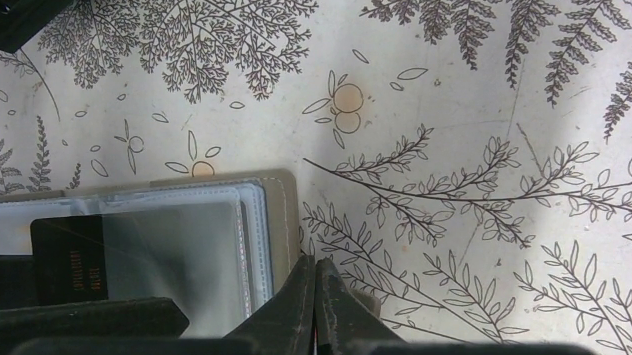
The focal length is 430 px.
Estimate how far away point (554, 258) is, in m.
0.132
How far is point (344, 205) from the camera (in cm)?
14.9
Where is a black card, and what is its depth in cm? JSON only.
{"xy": [69, 257], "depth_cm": 15.7}
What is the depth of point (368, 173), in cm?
14.5
